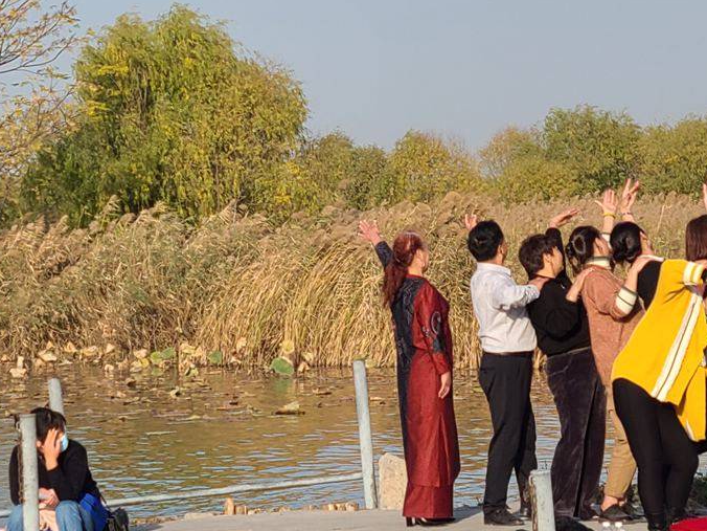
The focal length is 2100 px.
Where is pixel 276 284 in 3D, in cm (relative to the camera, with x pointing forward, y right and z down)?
(3705, -136, 33)

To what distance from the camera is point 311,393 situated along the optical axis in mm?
31525

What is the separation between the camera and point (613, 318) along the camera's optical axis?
43.2 ft

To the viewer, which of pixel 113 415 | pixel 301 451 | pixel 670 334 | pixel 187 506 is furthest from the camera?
pixel 113 415

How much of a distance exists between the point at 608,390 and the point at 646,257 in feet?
4.29

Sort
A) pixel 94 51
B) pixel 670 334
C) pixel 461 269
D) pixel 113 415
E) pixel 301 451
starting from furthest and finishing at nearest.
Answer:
pixel 94 51 > pixel 461 269 > pixel 113 415 > pixel 301 451 > pixel 670 334

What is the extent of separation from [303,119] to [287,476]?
101 feet

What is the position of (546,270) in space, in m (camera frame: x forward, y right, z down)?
(13.11, 1.20, 0.03)

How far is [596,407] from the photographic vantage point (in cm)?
1323

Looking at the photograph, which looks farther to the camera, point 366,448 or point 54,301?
point 54,301

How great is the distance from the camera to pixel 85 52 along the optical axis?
52.1m

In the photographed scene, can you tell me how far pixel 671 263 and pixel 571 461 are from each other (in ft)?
6.05

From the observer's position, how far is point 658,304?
11.8 meters

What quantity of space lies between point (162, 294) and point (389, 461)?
23.1 metres

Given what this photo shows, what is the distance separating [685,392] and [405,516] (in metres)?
2.48

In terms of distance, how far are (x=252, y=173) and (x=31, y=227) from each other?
868 cm

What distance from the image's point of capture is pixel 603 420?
529 inches

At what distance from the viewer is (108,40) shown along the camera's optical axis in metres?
52.0

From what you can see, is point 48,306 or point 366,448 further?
point 48,306

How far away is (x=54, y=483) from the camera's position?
41.1 ft

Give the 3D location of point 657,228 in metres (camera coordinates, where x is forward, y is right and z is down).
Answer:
(35.81, 5.15, -0.62)

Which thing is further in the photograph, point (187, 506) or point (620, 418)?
point (187, 506)

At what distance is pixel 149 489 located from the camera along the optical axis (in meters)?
20.7
